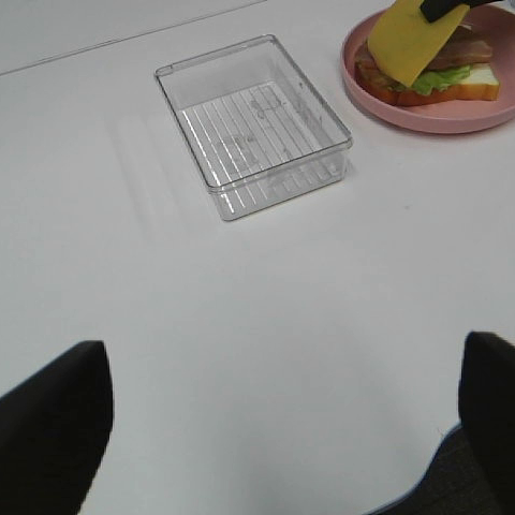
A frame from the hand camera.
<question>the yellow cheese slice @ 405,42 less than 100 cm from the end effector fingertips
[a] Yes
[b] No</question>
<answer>[a] Yes</answer>
